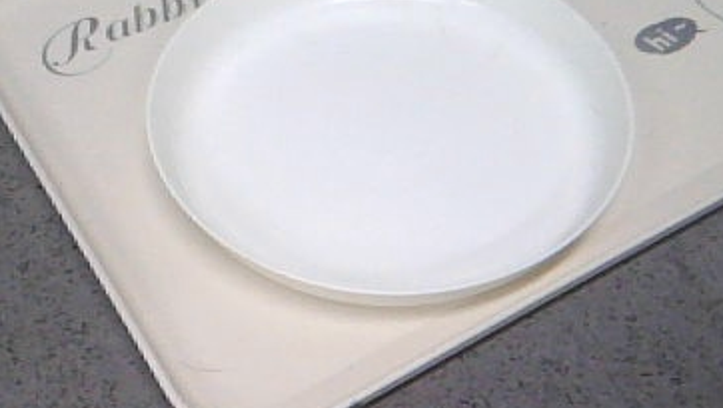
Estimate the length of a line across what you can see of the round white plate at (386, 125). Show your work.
True size ≈ 18.1 cm
Edge pixels: (148, 126), (632, 126)
Apparent size = 632 − 148 = 484 px
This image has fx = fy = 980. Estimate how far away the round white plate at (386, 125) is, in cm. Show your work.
Depth = focal length × true size ÷ apparent size = 980 × 18.1 ÷ 484 = 36.6 cm
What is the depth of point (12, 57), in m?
0.417
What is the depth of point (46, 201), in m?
0.373
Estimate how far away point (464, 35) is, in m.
0.416
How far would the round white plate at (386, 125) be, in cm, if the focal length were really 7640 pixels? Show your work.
Depth = focal length × true size ÷ apparent size = 7640 × 18.1 ÷ 484 = 285.7 cm
